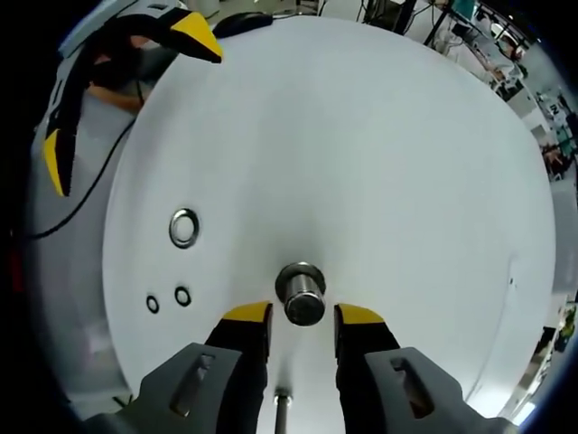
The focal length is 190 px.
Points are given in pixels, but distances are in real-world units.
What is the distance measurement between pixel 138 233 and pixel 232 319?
0.503 ft

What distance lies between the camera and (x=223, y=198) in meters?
0.152

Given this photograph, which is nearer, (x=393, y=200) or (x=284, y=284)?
(x=284, y=284)

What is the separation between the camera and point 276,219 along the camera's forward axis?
0.492 ft

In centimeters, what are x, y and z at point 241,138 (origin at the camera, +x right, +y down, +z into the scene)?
(-5.0, -7.6, 16.0)

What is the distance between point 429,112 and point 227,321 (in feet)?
0.944

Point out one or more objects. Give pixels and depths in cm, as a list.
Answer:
- large bolt (304,295): 7.9 cm

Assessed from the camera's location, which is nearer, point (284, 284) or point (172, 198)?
point (284, 284)

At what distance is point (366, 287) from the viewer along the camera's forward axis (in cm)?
14.2

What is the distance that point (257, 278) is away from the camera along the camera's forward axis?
0.143m

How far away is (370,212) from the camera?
15.1 centimetres

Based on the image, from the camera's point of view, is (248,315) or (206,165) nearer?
(248,315)

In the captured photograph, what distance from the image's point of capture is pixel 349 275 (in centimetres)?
14.4

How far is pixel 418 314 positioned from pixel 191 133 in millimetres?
286

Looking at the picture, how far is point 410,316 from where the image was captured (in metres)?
0.138

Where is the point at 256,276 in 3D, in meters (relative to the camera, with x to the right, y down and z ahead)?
(-0.031, 0.043, 0.144)

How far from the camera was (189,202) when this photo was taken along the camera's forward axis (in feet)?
0.498

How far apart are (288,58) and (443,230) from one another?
269 mm
